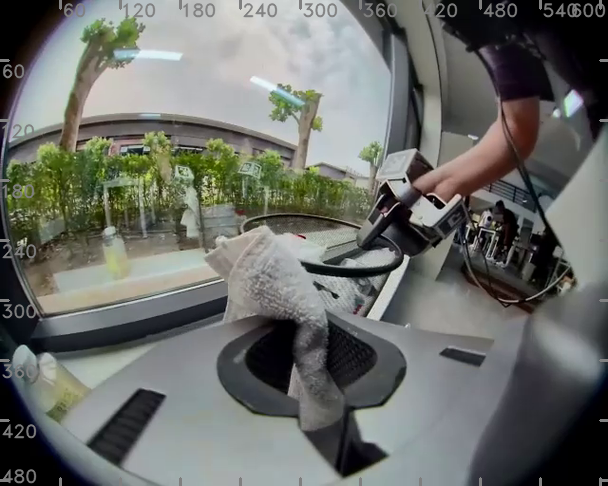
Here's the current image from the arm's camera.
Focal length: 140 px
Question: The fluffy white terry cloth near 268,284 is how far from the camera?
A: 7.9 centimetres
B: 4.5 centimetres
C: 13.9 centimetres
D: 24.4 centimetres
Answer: A

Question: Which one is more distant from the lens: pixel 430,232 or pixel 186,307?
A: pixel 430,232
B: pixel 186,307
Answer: B

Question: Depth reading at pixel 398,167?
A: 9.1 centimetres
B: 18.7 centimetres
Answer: B

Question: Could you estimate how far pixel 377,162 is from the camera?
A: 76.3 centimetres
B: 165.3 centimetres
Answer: A

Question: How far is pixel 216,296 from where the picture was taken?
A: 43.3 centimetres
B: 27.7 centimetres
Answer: B

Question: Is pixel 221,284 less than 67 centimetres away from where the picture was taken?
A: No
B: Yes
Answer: B

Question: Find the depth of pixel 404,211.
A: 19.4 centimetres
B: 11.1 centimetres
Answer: A

